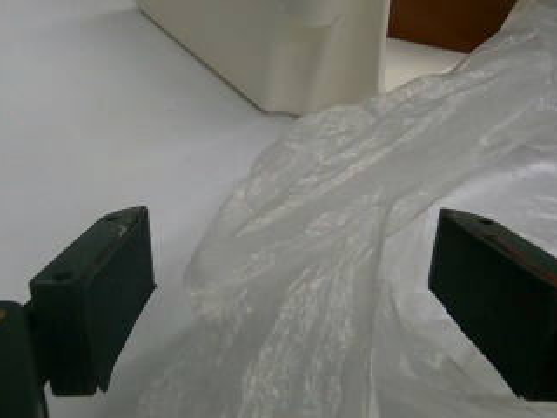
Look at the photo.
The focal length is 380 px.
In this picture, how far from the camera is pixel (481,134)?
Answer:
It's roughly 19.5 centimeters from the lens.
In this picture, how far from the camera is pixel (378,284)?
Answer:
It's roughly 11.4 centimeters from the lens.
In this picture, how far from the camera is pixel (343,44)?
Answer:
It's roughly 15.6 centimeters from the lens.
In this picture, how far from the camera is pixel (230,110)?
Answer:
It's roughly 19.0 centimeters from the lens.
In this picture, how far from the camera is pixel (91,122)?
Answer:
It's roughly 16.9 centimeters from the lens.
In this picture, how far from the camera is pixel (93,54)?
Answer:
It's roughly 20.5 centimeters from the lens.
